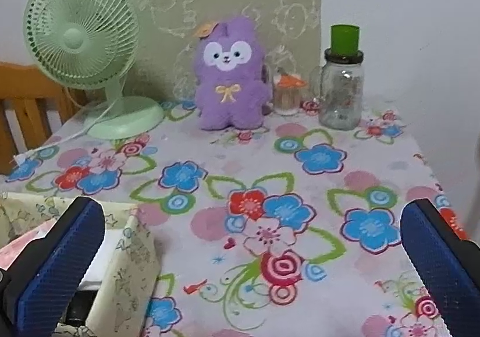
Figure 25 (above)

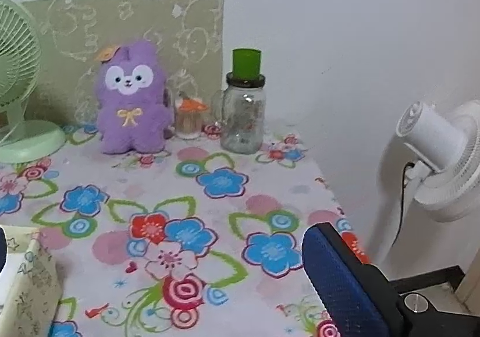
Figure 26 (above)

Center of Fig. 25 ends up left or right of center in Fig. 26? left
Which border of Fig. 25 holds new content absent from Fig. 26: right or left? left
